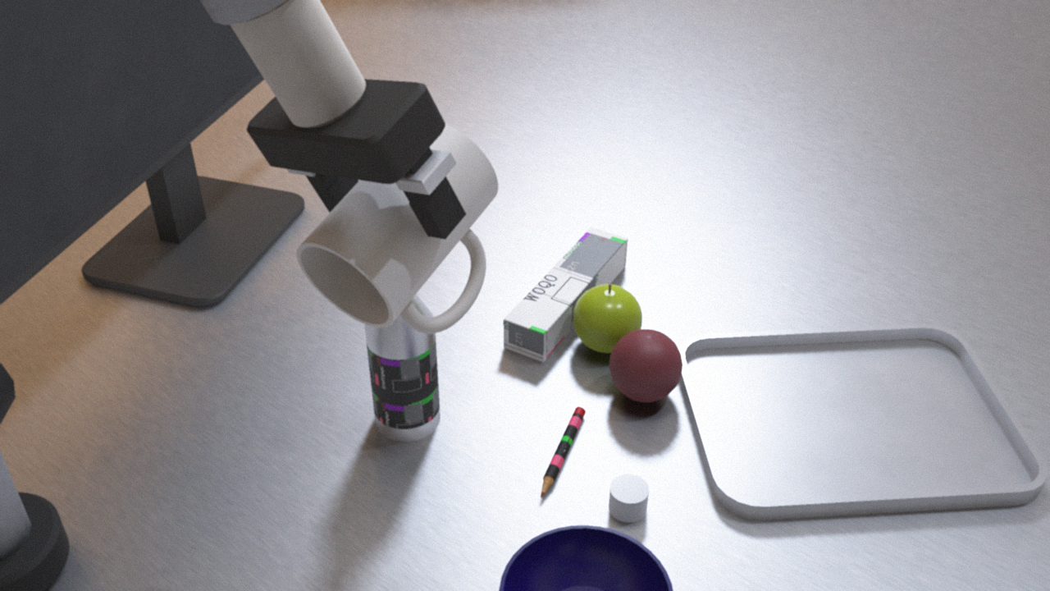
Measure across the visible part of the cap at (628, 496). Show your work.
Actual size ≈ 3.8 cm
Opposite edges: (626, 521), (630, 474)
Size in the image = sqrt((630 - 626)^2 + (521 - 474)^2) = 47 px
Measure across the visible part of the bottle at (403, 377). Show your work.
Actual size ≈ 5.6 cm
Opposite edges: (371, 381), (437, 374)
Size in the image = sqrt((437 - 371)^2 + (381 - 374)^2) = 66 px
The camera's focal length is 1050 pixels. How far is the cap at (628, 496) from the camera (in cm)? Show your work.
Depth = focal length * actual size / size in the image = 1050 * 3.8 / 47 = 84.9 cm
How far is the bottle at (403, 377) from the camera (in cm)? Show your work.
Depth = focal length * actual size / size in the image = 1050 * 5.6 / 66 = 89.1 cm
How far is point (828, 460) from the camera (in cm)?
90.2
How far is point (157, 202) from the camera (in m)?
1.118
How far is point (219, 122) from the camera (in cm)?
139.1
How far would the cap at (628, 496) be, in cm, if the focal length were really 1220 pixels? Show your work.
Depth = focal length * actual size / size in the image = 1220 * 3.8 / 47 = 98.6 cm
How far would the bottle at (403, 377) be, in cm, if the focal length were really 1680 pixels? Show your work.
Depth = focal length * actual size / size in the image = 1680 * 5.6 / 66 = 142.5 cm
